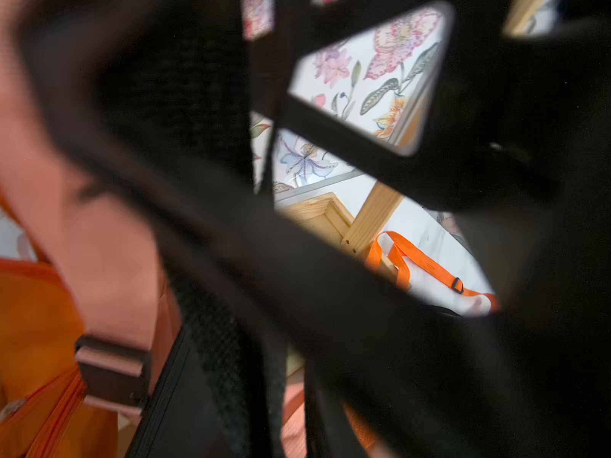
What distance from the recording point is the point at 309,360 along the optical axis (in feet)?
0.14

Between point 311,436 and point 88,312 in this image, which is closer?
point 311,436

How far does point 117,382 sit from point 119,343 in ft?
0.08

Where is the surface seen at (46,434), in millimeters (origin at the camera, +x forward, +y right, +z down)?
(147, -158, 117)

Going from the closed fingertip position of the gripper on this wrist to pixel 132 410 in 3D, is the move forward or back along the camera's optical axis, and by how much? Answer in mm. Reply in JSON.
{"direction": "forward", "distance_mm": 60}

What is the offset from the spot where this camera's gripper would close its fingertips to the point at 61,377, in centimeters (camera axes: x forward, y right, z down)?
(7.2, -16.3, 4.8)

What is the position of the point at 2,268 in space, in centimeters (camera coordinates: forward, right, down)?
(18.5, -24.0, 2.9)

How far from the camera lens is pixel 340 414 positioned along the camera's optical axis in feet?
0.22

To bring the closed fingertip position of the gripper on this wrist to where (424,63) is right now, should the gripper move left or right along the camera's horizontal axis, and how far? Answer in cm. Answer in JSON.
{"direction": "right", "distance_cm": 27.8}

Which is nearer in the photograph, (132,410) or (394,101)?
(132,410)

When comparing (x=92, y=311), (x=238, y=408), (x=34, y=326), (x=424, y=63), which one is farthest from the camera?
(x=424, y=63)

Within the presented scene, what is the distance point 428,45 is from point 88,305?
715mm

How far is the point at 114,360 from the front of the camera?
0.14 m

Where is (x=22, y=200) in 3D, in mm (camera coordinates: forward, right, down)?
(84, -101, -9)

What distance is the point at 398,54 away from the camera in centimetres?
54.9

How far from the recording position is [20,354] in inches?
8.75

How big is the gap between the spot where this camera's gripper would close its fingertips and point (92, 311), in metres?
0.10

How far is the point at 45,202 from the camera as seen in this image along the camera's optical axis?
0.09 meters

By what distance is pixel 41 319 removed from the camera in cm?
21.0

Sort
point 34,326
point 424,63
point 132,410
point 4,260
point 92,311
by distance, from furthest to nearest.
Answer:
point 424,63, point 34,326, point 4,260, point 132,410, point 92,311

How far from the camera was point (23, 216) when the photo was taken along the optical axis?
8.8 cm

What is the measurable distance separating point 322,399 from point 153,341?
4.67 inches

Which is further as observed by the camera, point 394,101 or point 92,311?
point 394,101

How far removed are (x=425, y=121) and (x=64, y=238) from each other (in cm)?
13.5

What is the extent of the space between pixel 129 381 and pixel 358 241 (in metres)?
0.41

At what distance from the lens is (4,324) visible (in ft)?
0.69
